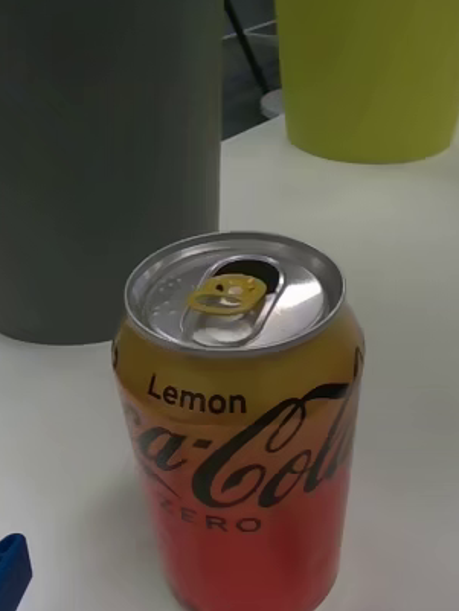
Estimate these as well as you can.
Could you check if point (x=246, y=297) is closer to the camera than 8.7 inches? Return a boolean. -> True
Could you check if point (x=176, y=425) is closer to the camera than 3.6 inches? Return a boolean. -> False
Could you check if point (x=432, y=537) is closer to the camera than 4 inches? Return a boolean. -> False
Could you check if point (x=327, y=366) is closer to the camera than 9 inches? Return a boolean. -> True
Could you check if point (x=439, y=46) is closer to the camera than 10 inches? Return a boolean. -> False
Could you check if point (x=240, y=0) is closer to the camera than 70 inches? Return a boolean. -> False
